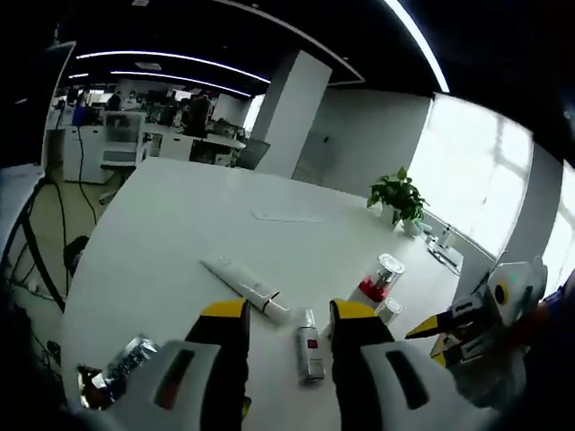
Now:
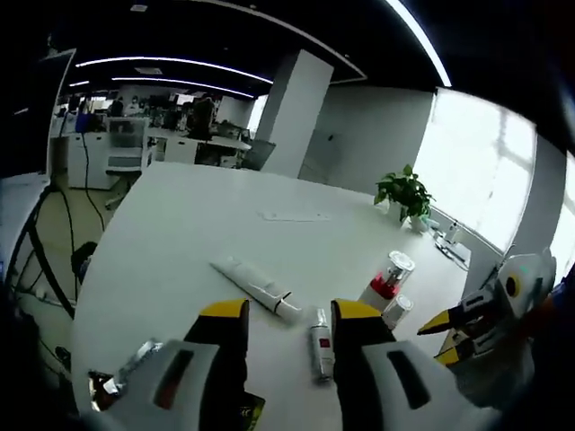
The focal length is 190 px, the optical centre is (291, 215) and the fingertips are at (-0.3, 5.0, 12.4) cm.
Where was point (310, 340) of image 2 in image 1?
[298, 341]
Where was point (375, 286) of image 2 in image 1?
[364, 289]
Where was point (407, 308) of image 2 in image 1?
[396, 311]
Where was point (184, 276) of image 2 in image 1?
[175, 273]
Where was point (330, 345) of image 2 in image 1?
[318, 346]
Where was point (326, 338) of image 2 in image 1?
[314, 339]
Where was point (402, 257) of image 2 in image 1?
[391, 260]
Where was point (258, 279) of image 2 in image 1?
[247, 279]
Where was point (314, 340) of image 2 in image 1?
[302, 341]
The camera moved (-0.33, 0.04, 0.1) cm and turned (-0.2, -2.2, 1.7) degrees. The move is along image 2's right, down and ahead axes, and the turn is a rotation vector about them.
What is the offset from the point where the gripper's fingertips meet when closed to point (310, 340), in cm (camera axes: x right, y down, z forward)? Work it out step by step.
In image 1: (298, 341)
Lens distortion: too large to triangulate
Estimated depth: about 23.9 cm
Right of the camera: about 3.0 cm
Down from the camera: about 18.7 cm
Offset = (right, down, depth) - fingertips = (3.0, 18.7, 23.9) - (-0.3, 5.0, 12.4) = (3.3, 13.7, 11.5) cm
Is that point where the fingertips would close? no
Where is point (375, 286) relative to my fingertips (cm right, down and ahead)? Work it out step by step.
In image 1: (364, 289)
Lens distortion: too large to triangulate
Estimated depth: about 20.4 cm
Right of the camera: about 10.4 cm
Down from the camera: about 8.7 cm
Offset = (right, down, depth) - fingertips = (10.4, 8.7, 20.4) - (-0.3, 5.0, 12.4) = (10.7, 3.7, 8.0) cm
Is that point where the fingertips would close? no
